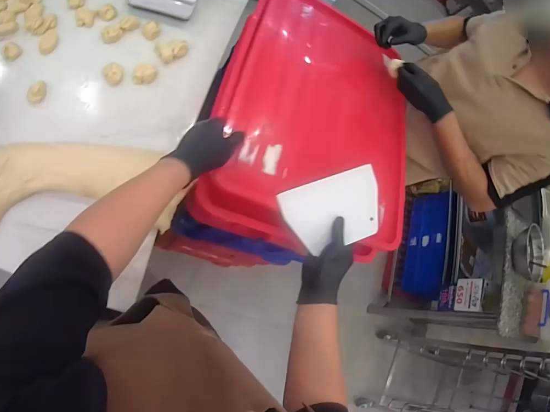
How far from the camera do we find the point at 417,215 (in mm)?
2031

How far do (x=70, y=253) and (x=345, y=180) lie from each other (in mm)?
461

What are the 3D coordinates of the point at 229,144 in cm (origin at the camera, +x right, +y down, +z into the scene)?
(-7.5, -10.4, 56.2)

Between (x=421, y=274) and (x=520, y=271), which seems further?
(x=421, y=274)

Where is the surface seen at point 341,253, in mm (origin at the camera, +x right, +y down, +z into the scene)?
(113, 80, 562)

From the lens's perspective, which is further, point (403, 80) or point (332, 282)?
point (403, 80)

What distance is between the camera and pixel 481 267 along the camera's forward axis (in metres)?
1.809

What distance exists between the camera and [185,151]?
0.511 meters

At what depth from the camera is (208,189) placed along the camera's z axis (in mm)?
565

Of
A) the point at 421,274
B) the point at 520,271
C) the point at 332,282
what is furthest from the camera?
the point at 421,274

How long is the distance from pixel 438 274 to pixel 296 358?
1.548m

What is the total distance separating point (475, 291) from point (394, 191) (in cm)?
99.2

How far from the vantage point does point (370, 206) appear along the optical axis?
61.5cm

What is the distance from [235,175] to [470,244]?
6.050 ft

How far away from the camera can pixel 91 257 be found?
1.135 feet

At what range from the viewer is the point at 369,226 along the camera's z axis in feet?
1.993

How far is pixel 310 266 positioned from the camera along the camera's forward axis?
573mm

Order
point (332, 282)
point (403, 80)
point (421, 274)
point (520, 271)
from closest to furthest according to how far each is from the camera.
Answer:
1. point (332, 282)
2. point (403, 80)
3. point (520, 271)
4. point (421, 274)

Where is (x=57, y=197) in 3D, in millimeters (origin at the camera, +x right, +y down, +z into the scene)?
(-389, -22, 519)

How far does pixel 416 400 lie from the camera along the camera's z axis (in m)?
2.057

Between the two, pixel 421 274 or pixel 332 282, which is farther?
pixel 421 274

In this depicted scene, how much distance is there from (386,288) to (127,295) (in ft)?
5.698

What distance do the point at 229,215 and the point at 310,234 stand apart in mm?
146
